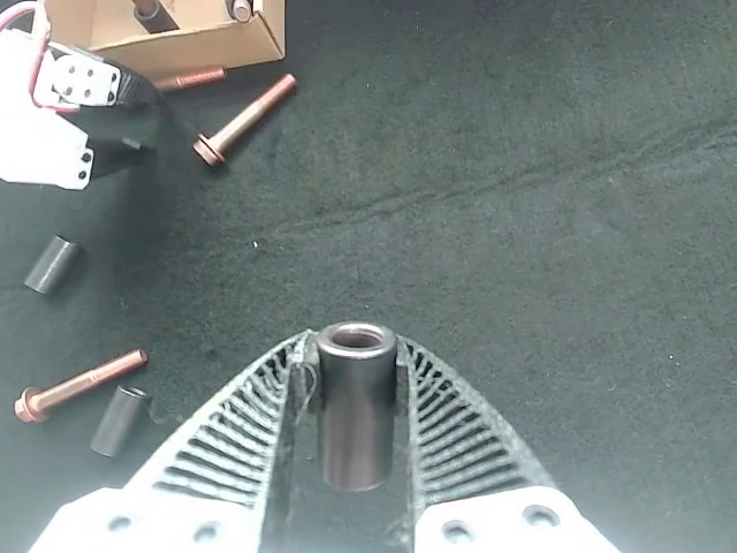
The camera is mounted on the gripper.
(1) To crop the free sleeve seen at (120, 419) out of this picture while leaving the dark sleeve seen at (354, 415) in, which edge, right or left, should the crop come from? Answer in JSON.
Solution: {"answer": "left"}
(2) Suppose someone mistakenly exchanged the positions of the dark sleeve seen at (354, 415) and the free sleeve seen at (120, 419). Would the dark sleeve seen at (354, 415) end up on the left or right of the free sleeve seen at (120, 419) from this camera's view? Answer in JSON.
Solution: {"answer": "left"}
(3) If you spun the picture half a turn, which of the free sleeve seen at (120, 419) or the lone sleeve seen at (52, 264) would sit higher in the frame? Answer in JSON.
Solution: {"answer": "the free sleeve"}
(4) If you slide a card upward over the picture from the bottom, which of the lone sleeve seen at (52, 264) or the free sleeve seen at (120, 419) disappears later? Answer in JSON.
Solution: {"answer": "the lone sleeve"}
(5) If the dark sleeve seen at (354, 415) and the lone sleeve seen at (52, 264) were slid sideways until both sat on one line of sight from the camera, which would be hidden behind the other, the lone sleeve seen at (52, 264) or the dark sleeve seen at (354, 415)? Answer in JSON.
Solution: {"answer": "the lone sleeve"}
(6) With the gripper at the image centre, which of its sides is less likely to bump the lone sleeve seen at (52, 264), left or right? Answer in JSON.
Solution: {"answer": "right"}
